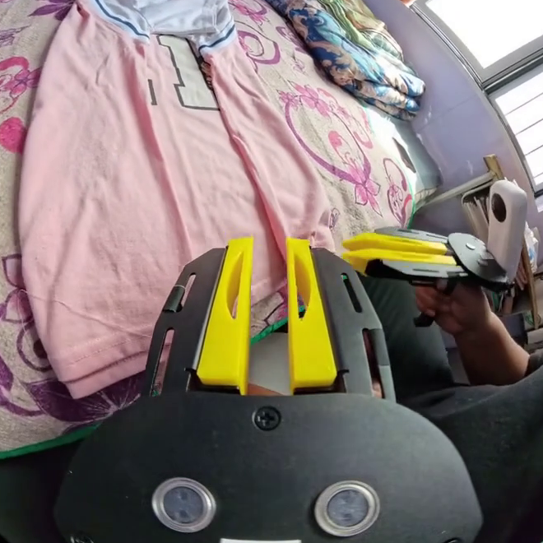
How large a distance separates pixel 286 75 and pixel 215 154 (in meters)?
0.40

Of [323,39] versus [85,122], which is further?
[323,39]

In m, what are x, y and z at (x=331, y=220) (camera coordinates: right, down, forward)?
(0.100, -0.084, 0.370)

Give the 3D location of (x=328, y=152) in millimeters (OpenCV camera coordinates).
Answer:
(115, -233, 410)

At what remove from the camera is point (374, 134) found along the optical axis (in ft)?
2.19

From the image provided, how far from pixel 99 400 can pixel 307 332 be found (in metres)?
0.21

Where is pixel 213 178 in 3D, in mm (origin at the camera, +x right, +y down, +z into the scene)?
(-66, -103, 242)

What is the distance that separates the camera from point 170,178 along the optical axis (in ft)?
0.66

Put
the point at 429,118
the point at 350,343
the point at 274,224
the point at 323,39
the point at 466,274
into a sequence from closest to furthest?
the point at 350,343 → the point at 466,274 → the point at 274,224 → the point at 323,39 → the point at 429,118

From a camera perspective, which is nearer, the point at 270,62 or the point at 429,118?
the point at 270,62

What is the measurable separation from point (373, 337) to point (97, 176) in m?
0.24

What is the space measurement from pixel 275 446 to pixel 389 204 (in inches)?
23.92

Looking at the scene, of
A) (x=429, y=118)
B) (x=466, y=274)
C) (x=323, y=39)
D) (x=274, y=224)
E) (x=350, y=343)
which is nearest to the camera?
(x=350, y=343)

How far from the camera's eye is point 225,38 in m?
0.29

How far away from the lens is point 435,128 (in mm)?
901

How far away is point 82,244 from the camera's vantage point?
14.7cm

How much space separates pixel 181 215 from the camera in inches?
8.02

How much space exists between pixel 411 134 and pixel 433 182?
32.6cm

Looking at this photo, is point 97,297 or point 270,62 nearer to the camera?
point 97,297

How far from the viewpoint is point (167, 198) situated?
0.657 feet

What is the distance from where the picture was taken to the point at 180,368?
0.07 meters

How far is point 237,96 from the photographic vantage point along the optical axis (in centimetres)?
30.1

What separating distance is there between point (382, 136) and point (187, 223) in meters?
0.86
